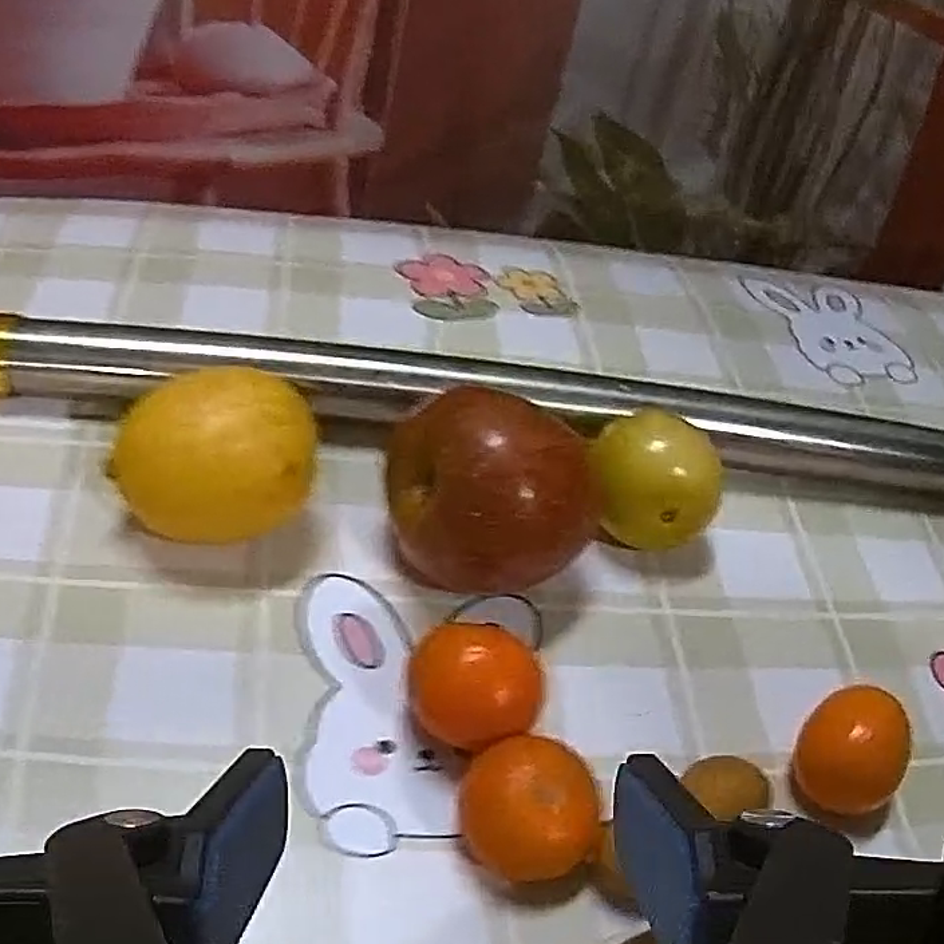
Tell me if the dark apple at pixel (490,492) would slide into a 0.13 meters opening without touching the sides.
yep
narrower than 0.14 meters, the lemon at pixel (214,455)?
yep
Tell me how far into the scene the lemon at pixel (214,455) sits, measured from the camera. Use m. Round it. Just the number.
0.28
